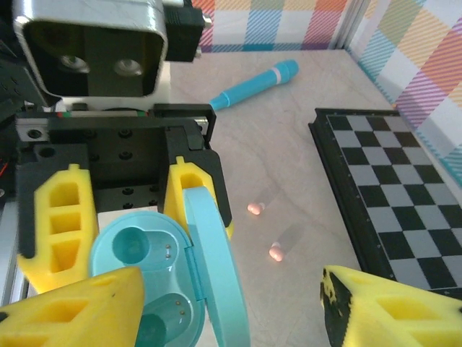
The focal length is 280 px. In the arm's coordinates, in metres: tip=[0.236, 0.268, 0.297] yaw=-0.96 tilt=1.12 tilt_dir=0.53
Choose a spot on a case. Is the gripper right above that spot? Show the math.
Case: at (149, 274)
Where the gripper would land: (232, 281)
Gap right in the picture ≈ -0.028 m
Gap up in the picture ≈ 0.006 m
Picture right, in the arm's axes = (cos(yaw), sin(yaw)) = (cos(-0.96), sin(-0.96)) = (0.574, -0.819)
Picture up, in the arm's axes = (-sin(yaw), cos(yaw)) = (0.819, 0.574)
Move = gap right × picture right + gap up × picture up = -0.028 × (0.574, -0.819) + 0.006 × (0.819, 0.574) = (-0.011, 0.026) m
Goal = tip + move = (0.236, 0.268) + (-0.011, 0.026) = (0.225, 0.294) m
Distance to move = √((-0.011)² + 0.026²) = 0.028 m
Lined up (within 0.02 m)? 0.028 ≥ 0.02, so no
